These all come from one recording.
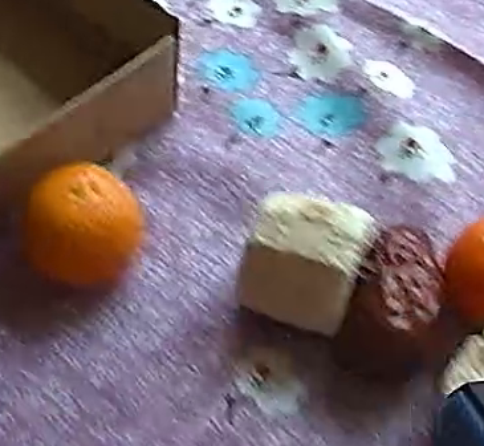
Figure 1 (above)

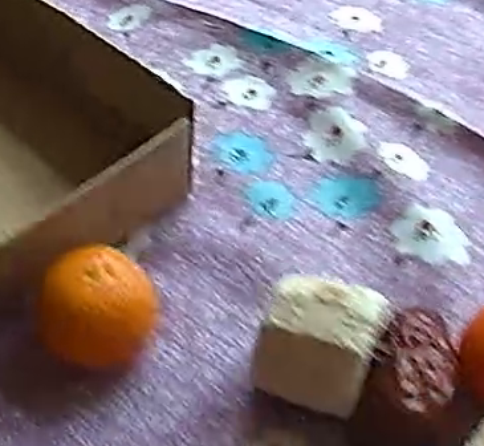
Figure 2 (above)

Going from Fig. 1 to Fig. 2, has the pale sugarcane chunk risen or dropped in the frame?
Dropped.
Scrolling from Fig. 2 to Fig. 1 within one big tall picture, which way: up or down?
Down.
